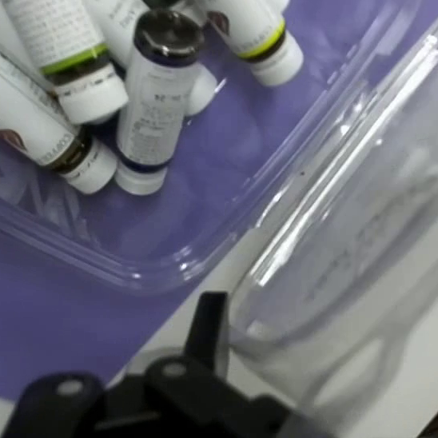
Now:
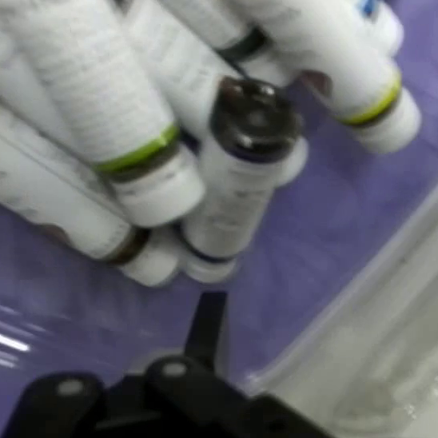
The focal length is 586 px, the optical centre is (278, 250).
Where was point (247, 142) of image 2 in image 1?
[162, 50]
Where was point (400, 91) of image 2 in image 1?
[285, 33]
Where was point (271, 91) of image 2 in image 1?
[177, 15]
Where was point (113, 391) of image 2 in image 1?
on the gripper
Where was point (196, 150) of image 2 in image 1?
[123, 75]
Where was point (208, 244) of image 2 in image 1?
[136, 150]
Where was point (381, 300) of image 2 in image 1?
[289, 227]
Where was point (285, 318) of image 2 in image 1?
[206, 236]
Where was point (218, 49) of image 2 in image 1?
out of view
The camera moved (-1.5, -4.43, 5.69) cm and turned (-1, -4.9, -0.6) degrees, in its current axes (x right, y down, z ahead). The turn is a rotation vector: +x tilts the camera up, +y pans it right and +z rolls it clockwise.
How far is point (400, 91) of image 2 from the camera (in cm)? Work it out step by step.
Match in image 1: (285, 33)
Lens distortion: small
With the camera's turn undone = (285, 33) rotated by (1, 4.9, 0.6) degrees = (338, 21)
Disparity in y = 21 - 91 = -70 px
Pixels from centre = 21 - 250 = -229 px
Depth = (focal length * move down - pixels from centre * move ahead) / disparity = (586 * (-4.43) - (-229) * 5.69) / (-70) = (-2595.98 - (-1303.01)) / (-70) = -1292.97 / (-70) = 18.5 cm
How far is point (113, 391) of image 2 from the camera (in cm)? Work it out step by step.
Match in image 1: it moves with the camera, so can't triangulate
Estimated depth ~ 11.6 cm
